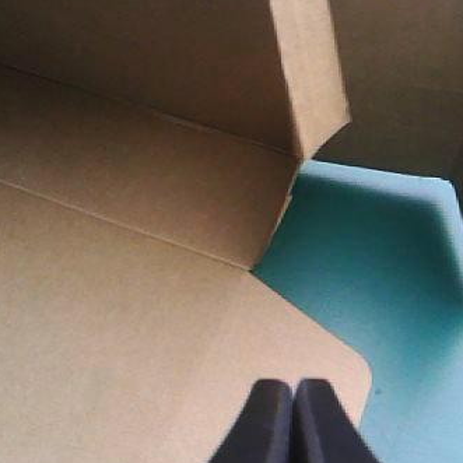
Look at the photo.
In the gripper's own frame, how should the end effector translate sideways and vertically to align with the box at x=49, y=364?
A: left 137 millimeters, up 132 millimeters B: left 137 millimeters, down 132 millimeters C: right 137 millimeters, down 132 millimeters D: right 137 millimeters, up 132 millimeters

B

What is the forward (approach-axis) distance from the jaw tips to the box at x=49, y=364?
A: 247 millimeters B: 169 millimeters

A

